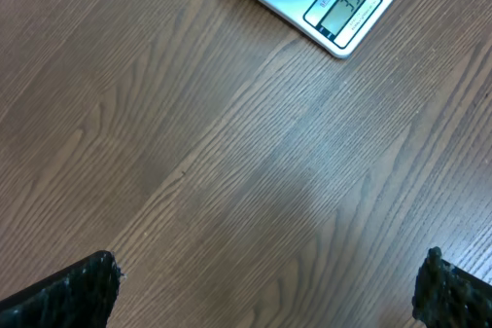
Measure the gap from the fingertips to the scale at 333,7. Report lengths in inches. 12.1 inches from the fingertips.
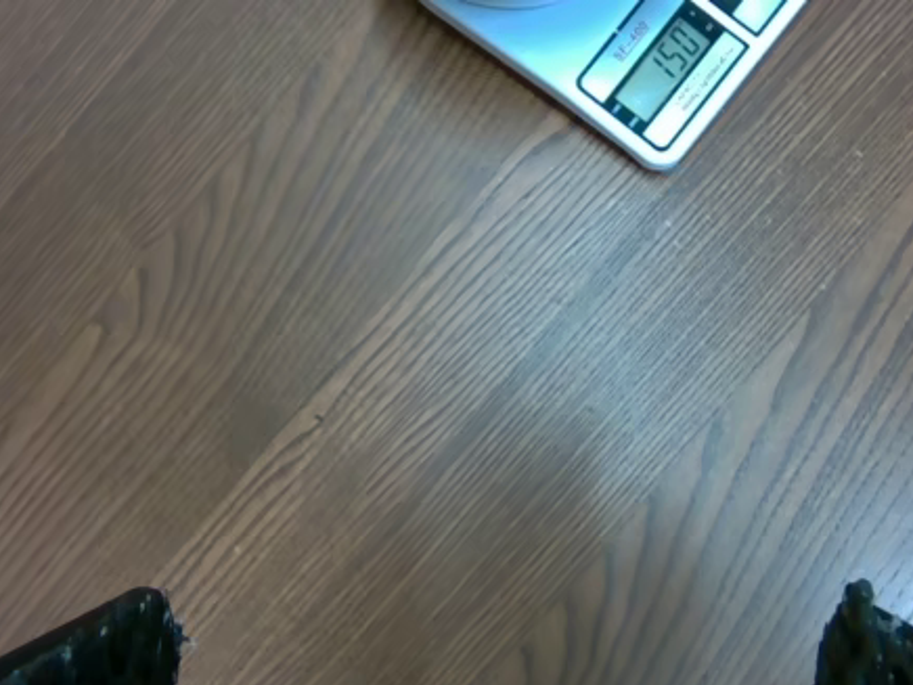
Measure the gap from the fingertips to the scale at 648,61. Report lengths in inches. 12.1 inches from the fingertips.
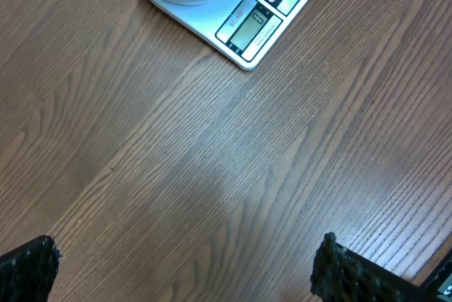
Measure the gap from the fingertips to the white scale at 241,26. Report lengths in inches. 12.1 inches from the fingertips.
